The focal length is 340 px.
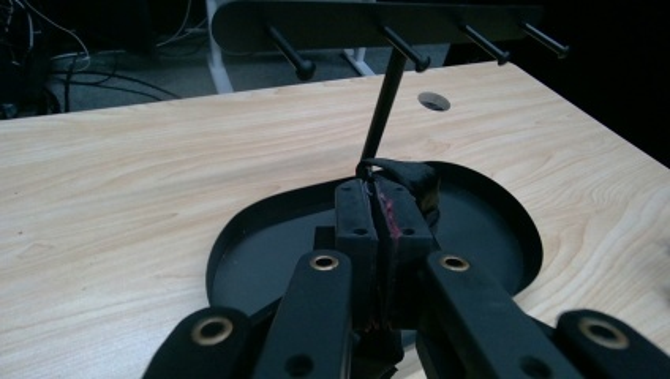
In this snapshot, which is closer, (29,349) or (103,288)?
(29,349)

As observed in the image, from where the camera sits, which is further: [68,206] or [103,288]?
[68,206]

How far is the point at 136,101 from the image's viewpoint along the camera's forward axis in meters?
1.373

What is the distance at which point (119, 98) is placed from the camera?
4.502 feet

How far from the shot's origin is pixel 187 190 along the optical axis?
0.326m

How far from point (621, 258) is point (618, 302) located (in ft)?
0.199

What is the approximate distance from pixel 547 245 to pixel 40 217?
0.467m

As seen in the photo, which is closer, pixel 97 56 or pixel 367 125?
pixel 367 125

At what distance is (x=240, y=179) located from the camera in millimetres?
345

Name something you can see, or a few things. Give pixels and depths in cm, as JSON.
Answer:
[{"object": "thin post", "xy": [387, 111], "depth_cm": 25.3}]

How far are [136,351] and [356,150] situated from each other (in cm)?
28.1

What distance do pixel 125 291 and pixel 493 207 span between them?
34.5 centimetres

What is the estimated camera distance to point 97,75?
1451 millimetres

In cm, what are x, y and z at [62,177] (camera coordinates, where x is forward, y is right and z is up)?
(31.4, -25.2, 1.1)

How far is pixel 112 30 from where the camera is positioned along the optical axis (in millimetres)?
1371

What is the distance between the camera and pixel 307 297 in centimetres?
6.1

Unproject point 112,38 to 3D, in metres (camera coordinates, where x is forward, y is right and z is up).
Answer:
(1.384, -0.905, 0.616)

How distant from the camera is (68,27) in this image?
1.441m
